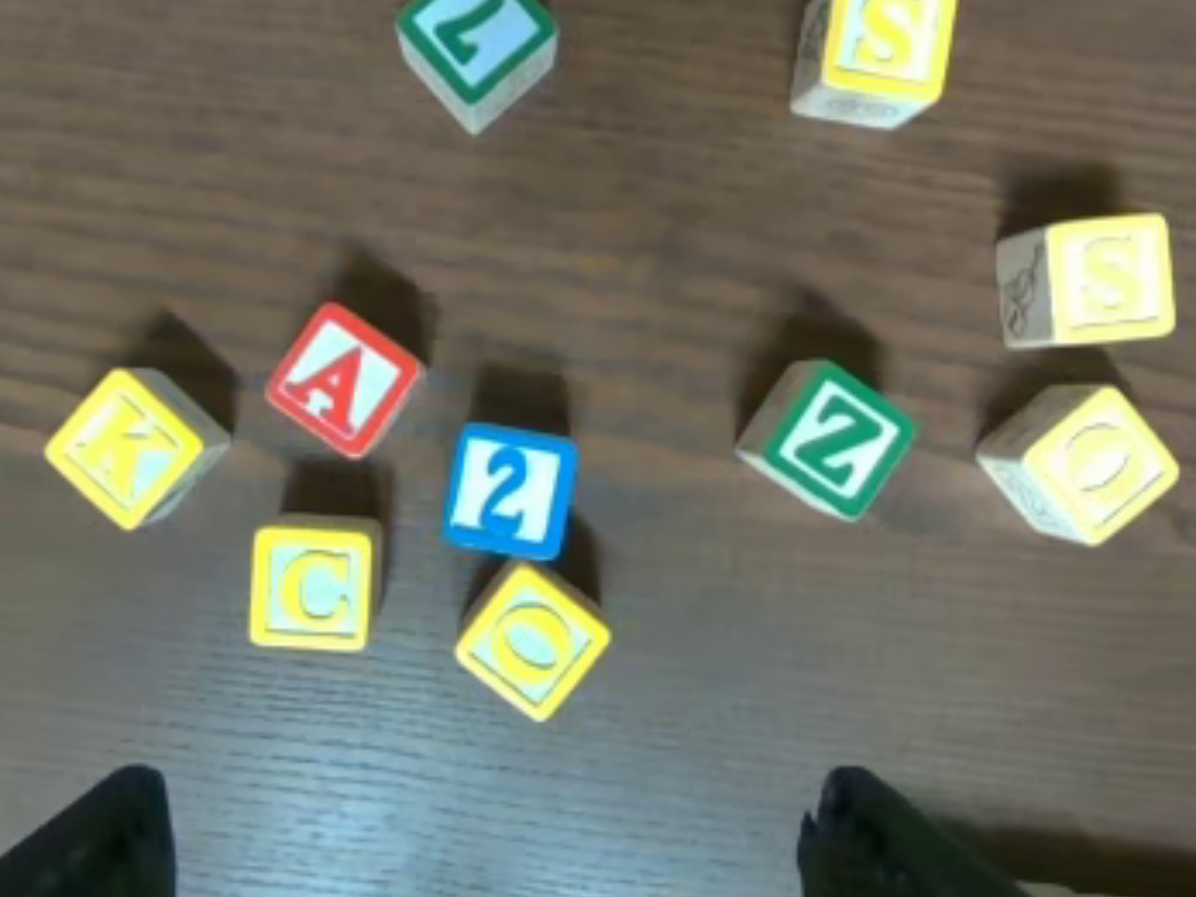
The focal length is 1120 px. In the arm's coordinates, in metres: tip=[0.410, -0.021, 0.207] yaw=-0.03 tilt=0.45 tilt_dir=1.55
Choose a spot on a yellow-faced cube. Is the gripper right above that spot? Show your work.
Yellow-faced cube: pixel (534, 630)
Spot straight below the gripper: (475, 554)
Error right in the image ≈ 0.014 m
Error up in the image ≈ -0.016 m
Image right, in the arm's axes = (cos(yaw), sin(yaw)) = (cos(-0.03), sin(-0.03)) = (1.000, -0.030)
Image up, in the arm's axes = (-sin(yaw), cos(yaw)) = (0.030, 1.000)
Move = error right * image right + error up * image up = 0.014 * (1.000, -0.030) + (-0.016) * (0.030, 1.000) = (0.014, -0.016) m
Goal = tip + move = (0.410, -0.021) + (0.014, -0.016) = (0.424, -0.037) m
Distance to move = sqrt(0.014^2 + (-0.016)^2) = 0.021 m
Lined up (within 0.02 m)? 0.021 >= 0.02, so no
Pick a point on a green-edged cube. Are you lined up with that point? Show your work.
Green-edged cube: pixel (826, 441)
Spot straight below the gripper: (475, 554)
Error right in the image ≈ 0.086 m
Error up in the image ≈ 0.033 m
Image right, in the arm's axes = (cos(yaw), sin(yaw)) = (cos(-0.03), sin(-0.03)) = (1.000, -0.030)
Image up, in the arm's axes = (-sin(yaw), cos(yaw)) = (0.030, 1.000)
Move = error right * image right + error up * image up = 0.086 * (1.000, -0.030) + 0.033 * (0.030, 1.000) = (0.087, 0.030) m
Goal = tip + move = (0.410, -0.021) + (0.087, 0.030) = (0.497, 0.009) m
Distance to move = sqrt(0.087^2 + 0.030^2) = 0.092 m
Lined up (within 0.02 m)? 0.092 >= 0.02, so no
